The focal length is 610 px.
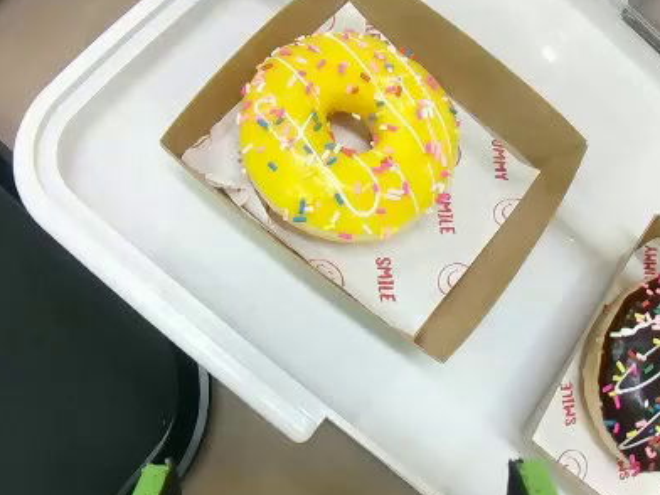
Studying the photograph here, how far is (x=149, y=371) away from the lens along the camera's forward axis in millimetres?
242

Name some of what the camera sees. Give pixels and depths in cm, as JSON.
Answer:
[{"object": "yellow donut", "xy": [349, 137], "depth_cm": 26.0}]

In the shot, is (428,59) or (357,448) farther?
(428,59)

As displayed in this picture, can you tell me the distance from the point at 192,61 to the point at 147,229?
0.274 feet

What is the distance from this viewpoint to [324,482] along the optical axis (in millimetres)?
242

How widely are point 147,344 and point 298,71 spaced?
0.128 meters

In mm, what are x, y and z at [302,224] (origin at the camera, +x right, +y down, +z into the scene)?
(-11, -9, 235)

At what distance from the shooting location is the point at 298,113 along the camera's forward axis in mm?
233

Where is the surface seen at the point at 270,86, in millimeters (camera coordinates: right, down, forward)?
(-24, -64, 236)

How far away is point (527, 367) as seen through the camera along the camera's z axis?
0.868 ft

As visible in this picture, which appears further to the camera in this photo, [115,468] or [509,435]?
[509,435]

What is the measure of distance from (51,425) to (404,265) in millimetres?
167

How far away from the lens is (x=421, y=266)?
26.4 centimetres

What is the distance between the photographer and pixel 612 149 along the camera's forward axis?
300 millimetres

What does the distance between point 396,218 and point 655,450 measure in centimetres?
15.4

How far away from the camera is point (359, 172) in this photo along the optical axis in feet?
0.772

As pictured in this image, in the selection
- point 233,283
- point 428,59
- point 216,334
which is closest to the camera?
point 216,334

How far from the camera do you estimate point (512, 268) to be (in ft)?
0.806
